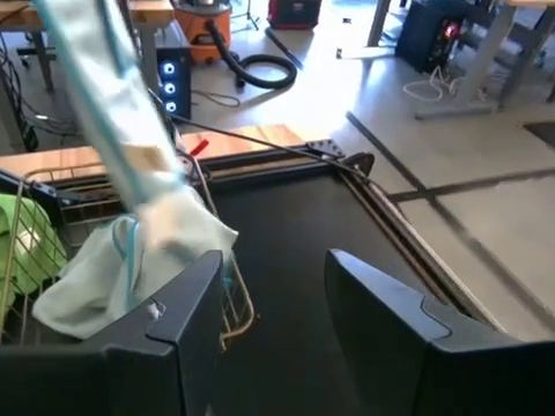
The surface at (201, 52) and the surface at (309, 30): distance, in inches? 59.8
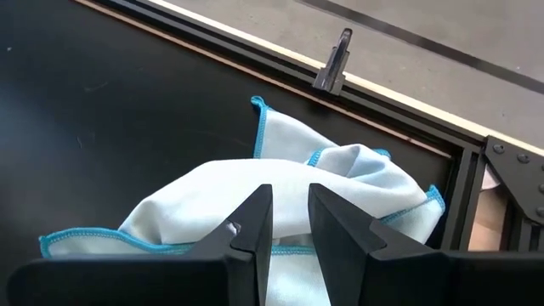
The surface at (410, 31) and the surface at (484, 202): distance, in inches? 57.2
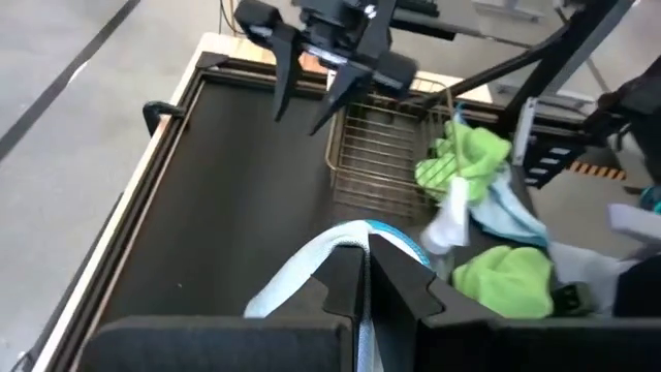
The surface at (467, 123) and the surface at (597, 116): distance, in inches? 12.6
